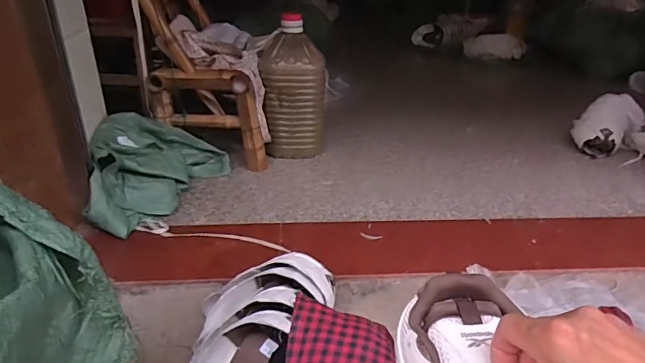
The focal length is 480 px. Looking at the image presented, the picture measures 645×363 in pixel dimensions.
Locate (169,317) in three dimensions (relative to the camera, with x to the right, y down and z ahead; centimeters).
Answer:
(-28.8, 25.6, 91.3)

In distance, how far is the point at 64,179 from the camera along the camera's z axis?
1062 mm

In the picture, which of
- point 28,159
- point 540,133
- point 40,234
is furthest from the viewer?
point 540,133

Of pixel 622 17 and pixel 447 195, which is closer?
pixel 447 195

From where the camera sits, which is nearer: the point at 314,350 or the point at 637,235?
the point at 314,350

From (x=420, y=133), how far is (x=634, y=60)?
120.3cm

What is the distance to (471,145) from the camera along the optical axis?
1564 millimetres

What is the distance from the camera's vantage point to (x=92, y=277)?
55.2 cm

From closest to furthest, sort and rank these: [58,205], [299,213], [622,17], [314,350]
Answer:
[314,350] → [58,205] → [299,213] → [622,17]

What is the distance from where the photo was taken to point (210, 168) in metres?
1.400

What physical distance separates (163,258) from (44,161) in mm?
308

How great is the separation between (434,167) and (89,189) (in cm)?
93.6

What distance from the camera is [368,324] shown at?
40.7 cm

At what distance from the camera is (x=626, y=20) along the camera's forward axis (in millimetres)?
2123

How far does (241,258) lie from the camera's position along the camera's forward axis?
3.524 ft

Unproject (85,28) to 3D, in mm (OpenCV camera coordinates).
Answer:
(-584, -377, 1223)

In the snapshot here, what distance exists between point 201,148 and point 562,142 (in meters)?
1.145

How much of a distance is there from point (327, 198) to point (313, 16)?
5.880 ft

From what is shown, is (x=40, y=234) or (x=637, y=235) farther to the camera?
(x=637, y=235)

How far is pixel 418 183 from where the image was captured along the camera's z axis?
1.367 m

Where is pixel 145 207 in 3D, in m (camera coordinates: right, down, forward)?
(-0.428, 0.062, 1.182)

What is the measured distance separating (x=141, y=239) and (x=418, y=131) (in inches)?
38.26

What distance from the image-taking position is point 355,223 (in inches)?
46.51
